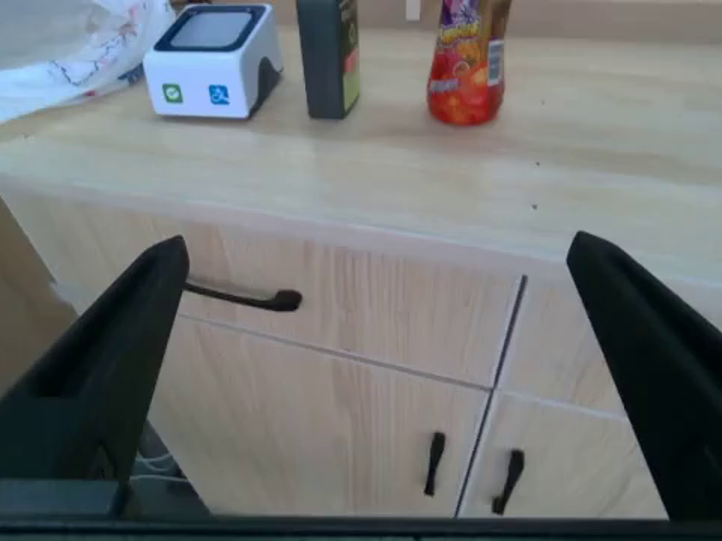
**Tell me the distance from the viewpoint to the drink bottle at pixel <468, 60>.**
Around 0.379 m

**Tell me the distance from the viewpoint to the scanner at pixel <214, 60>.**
Around 0.417 m

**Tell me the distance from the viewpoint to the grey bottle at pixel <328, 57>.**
Around 0.405 m

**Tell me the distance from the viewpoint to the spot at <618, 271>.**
Around 0.106 m

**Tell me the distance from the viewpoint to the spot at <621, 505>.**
Around 0.493 m

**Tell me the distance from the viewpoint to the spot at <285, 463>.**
Around 0.728 m

